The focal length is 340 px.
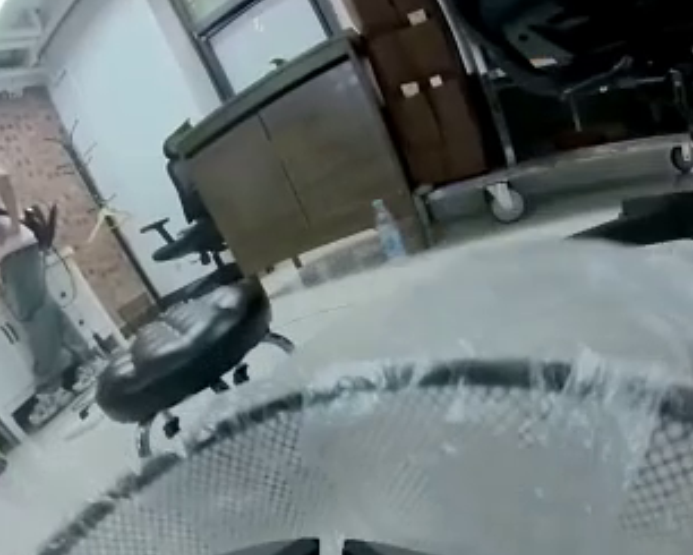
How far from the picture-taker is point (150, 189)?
253.8cm

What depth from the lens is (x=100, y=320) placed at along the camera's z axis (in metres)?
2.005

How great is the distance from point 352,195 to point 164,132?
192.3cm

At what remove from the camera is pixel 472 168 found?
3.703 ft

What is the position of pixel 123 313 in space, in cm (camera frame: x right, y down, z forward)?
(-174.2, 20.0, 240.2)

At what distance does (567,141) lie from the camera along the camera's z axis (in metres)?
1.138

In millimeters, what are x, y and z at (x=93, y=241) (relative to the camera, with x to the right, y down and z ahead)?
(-1939, -387, 2371)

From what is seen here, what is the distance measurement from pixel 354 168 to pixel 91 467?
1.218 m

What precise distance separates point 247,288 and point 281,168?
31.79 inches

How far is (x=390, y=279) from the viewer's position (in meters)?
1.065

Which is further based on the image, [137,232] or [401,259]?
[137,232]

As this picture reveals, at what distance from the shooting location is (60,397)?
4.845 feet

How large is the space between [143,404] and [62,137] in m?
3.260

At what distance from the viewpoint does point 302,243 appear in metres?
1.344

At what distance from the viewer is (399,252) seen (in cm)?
115.4

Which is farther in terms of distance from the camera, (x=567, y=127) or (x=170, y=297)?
(x=170, y=297)

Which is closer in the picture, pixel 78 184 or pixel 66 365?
pixel 66 365
